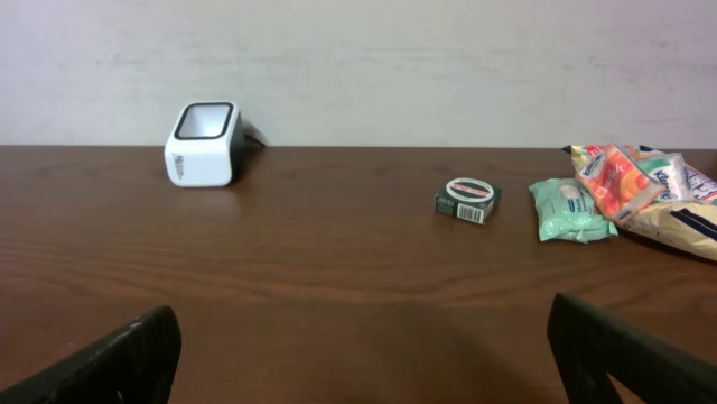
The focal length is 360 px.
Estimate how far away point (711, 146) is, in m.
0.594
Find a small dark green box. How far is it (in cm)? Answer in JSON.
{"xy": [466, 200], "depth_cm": 42.6}
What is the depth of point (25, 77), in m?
0.595
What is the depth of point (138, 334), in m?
0.078
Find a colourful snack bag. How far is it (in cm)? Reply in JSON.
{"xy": [623, 190], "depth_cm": 35.7}
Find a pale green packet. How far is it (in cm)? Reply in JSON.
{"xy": [574, 222], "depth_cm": 37.5}
